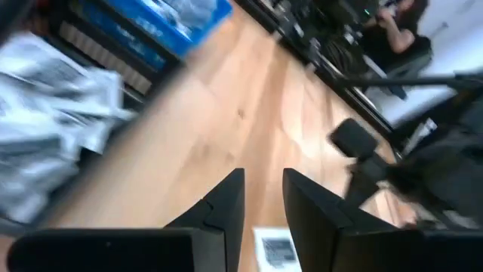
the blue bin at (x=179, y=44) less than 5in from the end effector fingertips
Nope
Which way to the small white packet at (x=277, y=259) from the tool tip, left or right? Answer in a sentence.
Measured against the claw, the small white packet at (x=277, y=259) lies right.
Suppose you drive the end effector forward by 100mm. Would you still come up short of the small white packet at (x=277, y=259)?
Nope
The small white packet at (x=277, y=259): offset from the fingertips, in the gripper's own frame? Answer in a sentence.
Measured from the fingertips in gripper coordinates, the small white packet at (x=277, y=259) lies 0.8in right, 4.7in down and 2.8in forward.
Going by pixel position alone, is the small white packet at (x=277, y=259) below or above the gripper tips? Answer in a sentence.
In the image, the small white packet at (x=277, y=259) is below the gripper tips.
